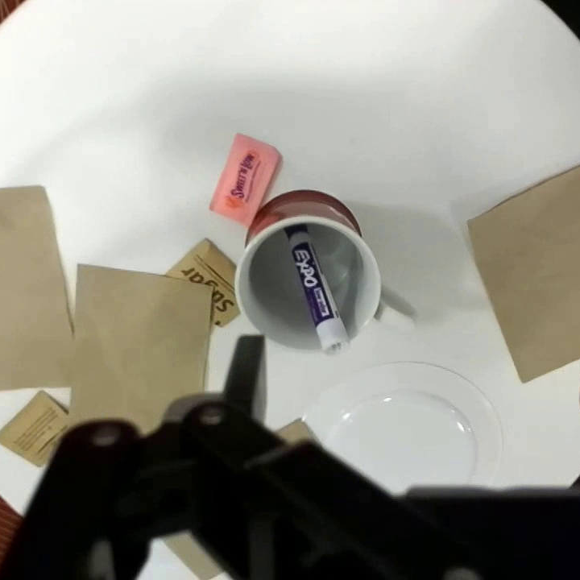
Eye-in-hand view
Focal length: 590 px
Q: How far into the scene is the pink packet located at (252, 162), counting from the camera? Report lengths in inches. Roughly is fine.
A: 17 in
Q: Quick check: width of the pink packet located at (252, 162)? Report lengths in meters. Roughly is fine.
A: 0.03 m
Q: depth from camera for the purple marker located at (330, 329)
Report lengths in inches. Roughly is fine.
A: 15 in
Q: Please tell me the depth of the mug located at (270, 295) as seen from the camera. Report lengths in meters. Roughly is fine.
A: 0.43 m
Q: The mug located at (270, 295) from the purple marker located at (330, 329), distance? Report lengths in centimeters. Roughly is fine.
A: 7 cm
